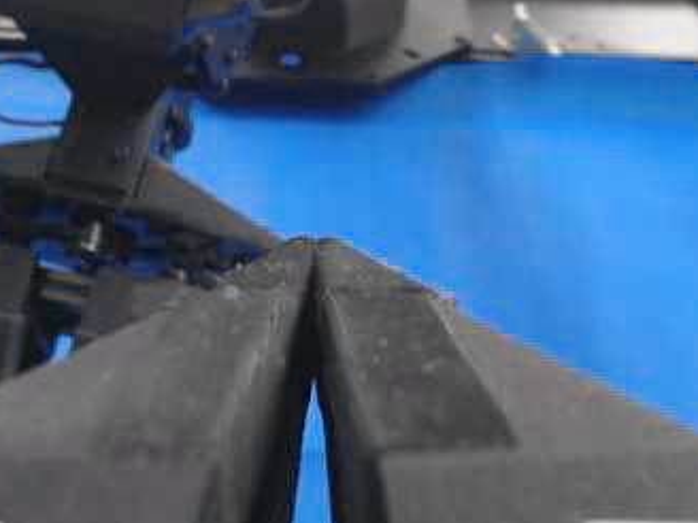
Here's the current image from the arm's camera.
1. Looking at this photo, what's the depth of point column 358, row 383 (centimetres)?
7.3 cm or so.
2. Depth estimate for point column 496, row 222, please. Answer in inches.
It's roughly 25.7 in from the lens.
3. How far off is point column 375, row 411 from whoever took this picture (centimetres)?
About 6.8 cm from the camera.
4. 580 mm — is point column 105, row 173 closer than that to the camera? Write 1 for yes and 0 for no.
1
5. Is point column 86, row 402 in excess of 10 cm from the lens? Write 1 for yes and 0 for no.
0
